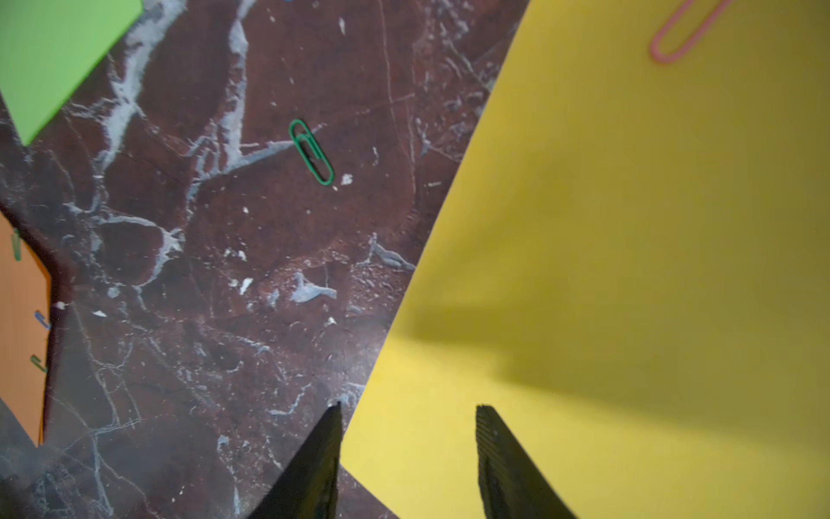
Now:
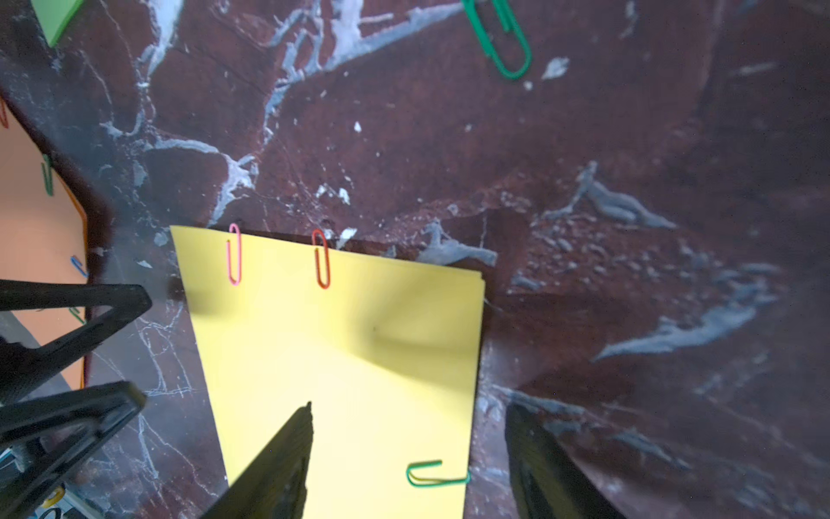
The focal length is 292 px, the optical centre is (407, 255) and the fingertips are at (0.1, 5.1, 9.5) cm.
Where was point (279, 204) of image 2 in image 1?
[200, 262]
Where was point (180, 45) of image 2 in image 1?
[126, 152]
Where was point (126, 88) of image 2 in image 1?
[85, 178]
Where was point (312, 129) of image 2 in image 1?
[217, 211]
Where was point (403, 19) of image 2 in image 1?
[264, 146]
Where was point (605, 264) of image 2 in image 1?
[392, 294]
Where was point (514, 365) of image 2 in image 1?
[358, 366]
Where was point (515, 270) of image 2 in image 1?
[348, 301]
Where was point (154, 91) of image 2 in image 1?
[107, 182]
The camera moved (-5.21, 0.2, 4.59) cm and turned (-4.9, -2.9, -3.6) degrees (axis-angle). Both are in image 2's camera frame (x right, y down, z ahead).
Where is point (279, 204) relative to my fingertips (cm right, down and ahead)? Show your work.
In image 1: (200, 262)
Lens distortion: small
Without the rotation = (200, 262) rotated by (4.9, 2.9, 3.6) degrees = (222, 225)
Shift in x = 222 - 279 = -57 px
Pixels from centre = 222 - 407 = -185 px
Depth = (focal length * move right - pixels from centre * move ahead) / shift = (292 * (-5.21) - (-185) * 4.59) / (-57) = (-1521.32 - (-849.15)) / (-57) = -672.17 / (-57) = 11.8 cm
Right of the camera: about -5.2 cm
Down from the camera: about -1.9 cm
From the fingertips = (right, down, depth) - fingertips = (-5.2, -1.9, 11.8) - (0.1, 5.1, 9.5) = (-5.3, -7.0, 2.3) cm
Between the fingers? no
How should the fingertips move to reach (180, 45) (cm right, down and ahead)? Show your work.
In image 1: (126, 152)
Lens distortion: small
Without the rotation = (126, 152) rotated by (4.9, 2.9, 3.6) degrees = (151, 111)
Shift in y = 111 - 45 = 66 px
Pixels from centre = 111 - 255 = -144 px
Depth = (focal length * move down - pixels from centre * move ahead) / shift = (292 * 0.2 - (-144) * 4.59) / 66 = (58.4 - (-660.96)) / 66 = 719.36 / 66 = 10.9 cm
Right of the camera: about -8.5 cm
Down from the camera: about -7.3 cm
From the fingertips = (right, down, depth) - fingertips = (-8.5, -7.3, 10.9) - (0.1, 5.1, 9.5) = (-8.6, -12.4, 1.4) cm
Between the fingers? no
